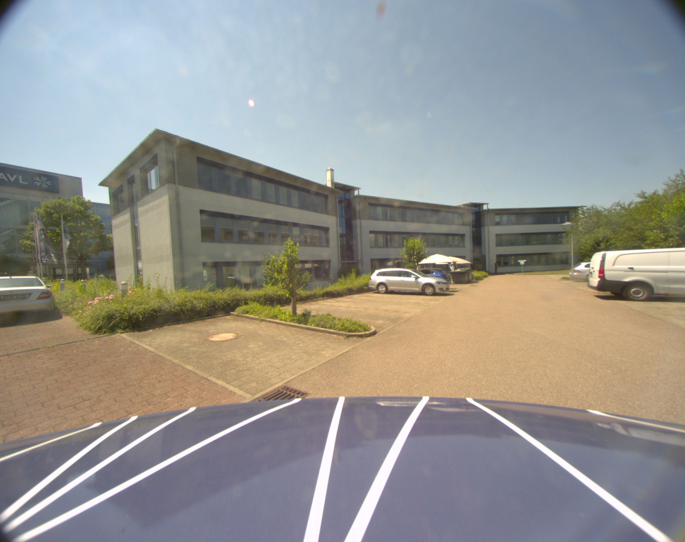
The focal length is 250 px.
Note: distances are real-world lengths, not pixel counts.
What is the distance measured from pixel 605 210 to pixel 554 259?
11.4 meters

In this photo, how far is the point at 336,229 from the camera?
25.6 metres

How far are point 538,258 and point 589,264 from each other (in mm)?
35114

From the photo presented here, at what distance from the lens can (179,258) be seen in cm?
1407

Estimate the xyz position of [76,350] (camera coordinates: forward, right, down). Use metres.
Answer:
(5.29, -5.68, 1.69)

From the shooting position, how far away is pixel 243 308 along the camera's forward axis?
8.71 meters

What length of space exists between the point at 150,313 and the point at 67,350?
160cm

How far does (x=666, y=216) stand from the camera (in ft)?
33.4

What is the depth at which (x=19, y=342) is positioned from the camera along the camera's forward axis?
6.04 meters

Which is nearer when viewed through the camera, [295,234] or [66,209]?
[295,234]

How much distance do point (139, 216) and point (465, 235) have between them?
37711 mm

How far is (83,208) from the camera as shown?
29.4 meters

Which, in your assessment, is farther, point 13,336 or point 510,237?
point 510,237

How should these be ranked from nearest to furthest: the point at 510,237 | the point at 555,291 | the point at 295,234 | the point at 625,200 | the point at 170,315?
the point at 170,315 < the point at 555,291 < the point at 295,234 < the point at 625,200 < the point at 510,237

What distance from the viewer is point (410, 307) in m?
9.88

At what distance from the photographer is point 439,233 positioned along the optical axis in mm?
34412

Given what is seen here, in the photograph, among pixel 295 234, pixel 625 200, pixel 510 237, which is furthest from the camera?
pixel 510 237

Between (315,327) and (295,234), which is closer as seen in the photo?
(315,327)

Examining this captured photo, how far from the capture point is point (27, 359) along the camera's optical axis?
4780 millimetres

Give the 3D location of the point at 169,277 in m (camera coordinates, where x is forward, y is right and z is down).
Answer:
(14.17, -9.89, 0.39)

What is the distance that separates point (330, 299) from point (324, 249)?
1192cm

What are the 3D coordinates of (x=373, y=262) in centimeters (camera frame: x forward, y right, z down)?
(3181, 404, -110)

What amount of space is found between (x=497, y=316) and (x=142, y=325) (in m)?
9.98
